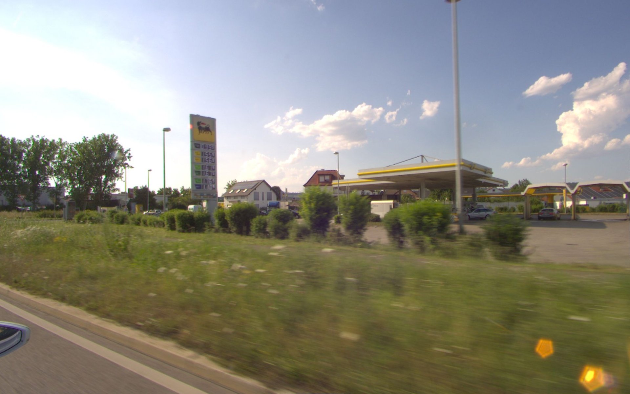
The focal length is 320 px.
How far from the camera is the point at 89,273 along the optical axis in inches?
242

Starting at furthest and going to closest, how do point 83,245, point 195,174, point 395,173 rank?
point 395,173 > point 195,174 > point 83,245

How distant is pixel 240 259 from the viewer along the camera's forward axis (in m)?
7.18

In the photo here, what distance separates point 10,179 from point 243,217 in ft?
299

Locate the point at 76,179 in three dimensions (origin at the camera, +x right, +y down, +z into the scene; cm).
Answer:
(-5118, -495, 6893)

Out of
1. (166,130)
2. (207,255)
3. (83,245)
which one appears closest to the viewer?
(207,255)

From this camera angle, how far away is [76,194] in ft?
226

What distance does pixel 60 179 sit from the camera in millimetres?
75599

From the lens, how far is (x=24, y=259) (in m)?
7.87

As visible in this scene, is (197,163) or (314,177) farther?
(314,177)

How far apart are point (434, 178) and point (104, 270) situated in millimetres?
36221

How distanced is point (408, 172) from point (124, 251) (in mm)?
28593

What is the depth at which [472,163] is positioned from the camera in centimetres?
3138

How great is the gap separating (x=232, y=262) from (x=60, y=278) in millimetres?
3118

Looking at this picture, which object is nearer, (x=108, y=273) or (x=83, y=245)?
(x=108, y=273)

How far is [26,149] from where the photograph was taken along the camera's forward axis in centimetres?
7820

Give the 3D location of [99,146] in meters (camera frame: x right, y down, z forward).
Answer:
(-46.37, -11.72, 69.37)

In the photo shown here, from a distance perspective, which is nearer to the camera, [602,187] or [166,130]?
[166,130]

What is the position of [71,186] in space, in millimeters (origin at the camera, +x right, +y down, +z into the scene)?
(-53373, -3383, 70469)

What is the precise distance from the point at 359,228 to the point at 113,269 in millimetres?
8238

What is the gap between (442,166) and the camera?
30.1m

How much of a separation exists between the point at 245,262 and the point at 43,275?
372 centimetres

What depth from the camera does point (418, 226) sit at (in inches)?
386
